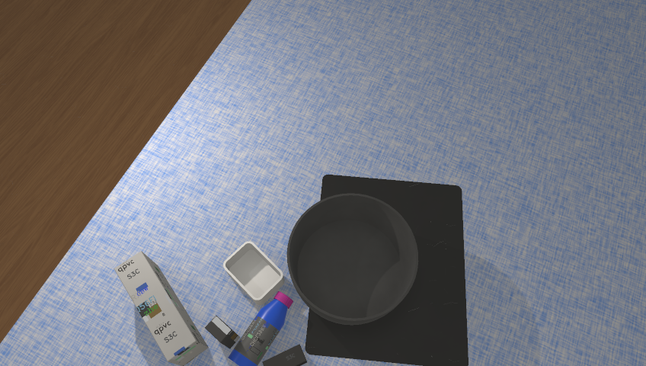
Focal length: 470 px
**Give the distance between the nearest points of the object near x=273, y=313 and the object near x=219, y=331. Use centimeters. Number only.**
0.7

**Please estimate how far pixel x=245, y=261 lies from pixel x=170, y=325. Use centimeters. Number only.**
17.0

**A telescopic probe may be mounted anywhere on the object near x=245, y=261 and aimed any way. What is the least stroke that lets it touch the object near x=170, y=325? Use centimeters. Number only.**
8.8

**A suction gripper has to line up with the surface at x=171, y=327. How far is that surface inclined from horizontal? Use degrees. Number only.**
0

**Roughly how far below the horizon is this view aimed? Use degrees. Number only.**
65

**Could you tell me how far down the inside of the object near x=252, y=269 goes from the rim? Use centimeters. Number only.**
3.5

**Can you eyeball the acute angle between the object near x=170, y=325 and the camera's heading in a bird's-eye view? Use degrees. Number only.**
38

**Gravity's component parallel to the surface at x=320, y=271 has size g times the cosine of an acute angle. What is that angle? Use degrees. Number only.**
90

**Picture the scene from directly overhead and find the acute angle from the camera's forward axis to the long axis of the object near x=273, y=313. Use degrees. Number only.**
31

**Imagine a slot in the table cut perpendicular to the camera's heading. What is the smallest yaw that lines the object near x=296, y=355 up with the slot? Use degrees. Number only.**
25

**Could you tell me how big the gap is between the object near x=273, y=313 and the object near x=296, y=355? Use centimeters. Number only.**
0.4

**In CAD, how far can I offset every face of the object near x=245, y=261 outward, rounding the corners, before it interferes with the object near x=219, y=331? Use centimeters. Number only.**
5.5

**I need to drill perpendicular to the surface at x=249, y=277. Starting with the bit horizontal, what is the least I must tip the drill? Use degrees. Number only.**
90

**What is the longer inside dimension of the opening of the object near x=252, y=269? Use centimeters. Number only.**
8.2

